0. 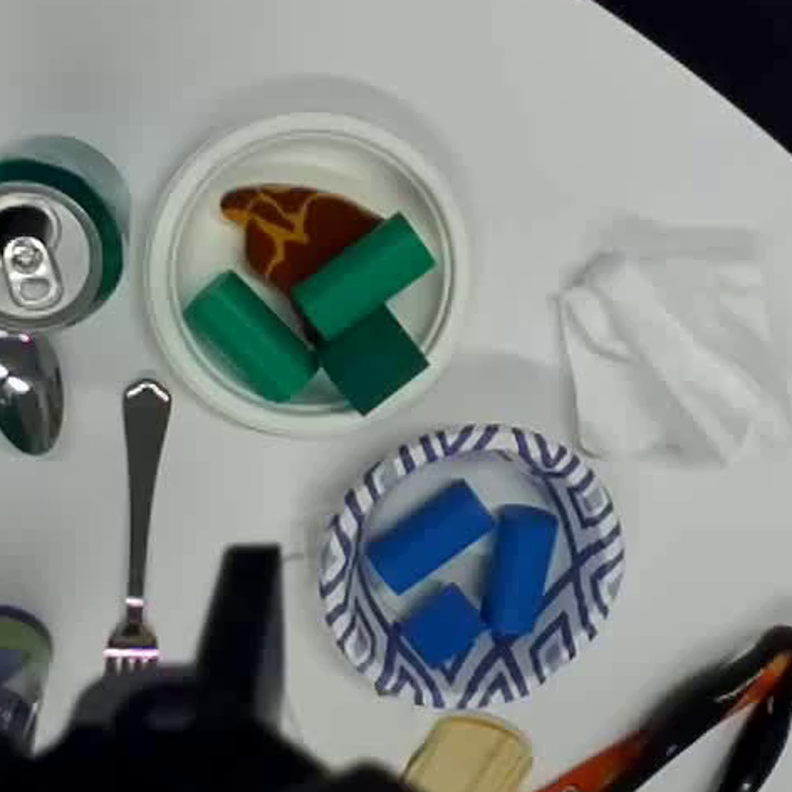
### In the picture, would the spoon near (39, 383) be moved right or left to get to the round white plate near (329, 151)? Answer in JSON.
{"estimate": "right"}

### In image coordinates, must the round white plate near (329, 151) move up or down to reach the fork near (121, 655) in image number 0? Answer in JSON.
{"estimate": "down"}

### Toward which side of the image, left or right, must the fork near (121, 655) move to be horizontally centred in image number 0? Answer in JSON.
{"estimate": "right"}

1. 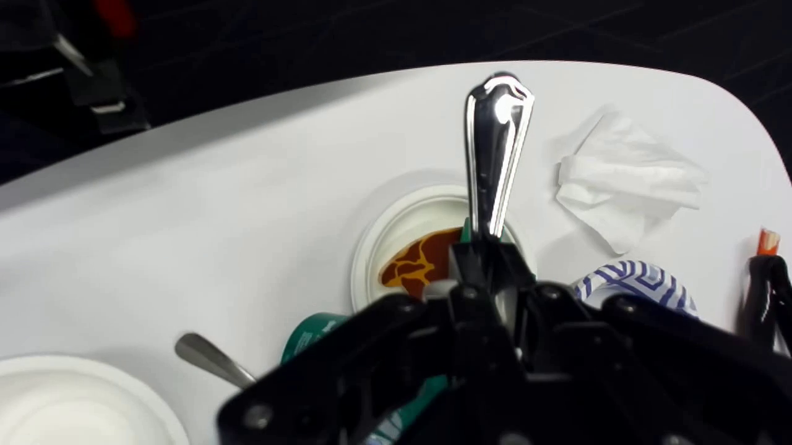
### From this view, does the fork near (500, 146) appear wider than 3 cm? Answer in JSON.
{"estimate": false}

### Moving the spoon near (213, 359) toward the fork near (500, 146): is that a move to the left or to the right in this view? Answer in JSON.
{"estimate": "right"}

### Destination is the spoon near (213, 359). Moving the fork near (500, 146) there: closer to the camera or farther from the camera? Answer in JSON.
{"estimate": "farther"}

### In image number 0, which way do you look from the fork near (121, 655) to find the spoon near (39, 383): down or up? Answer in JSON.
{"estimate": "up"}

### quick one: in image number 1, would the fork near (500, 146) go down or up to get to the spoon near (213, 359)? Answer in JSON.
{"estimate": "down"}

